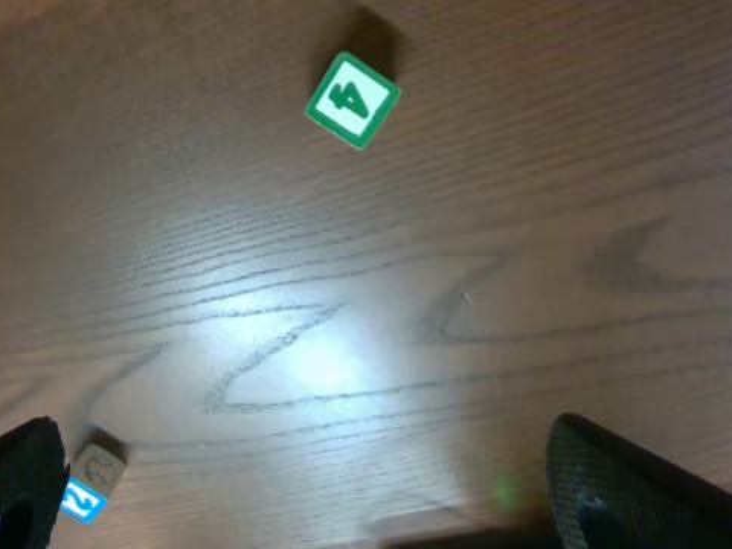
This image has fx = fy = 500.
Along the tool's pointing axis, how far past the tip is the block located at x=354, y=99? Tell me briefly.
Answer:
5.6 in in the pointing direction.
How do I reposition the tool tip sideways and up or down so it's aimed at the block located at x=354, y=99? Reply in plain English.
Answer:
0.9 in to the right and 2.0 in up, then it's aligned.
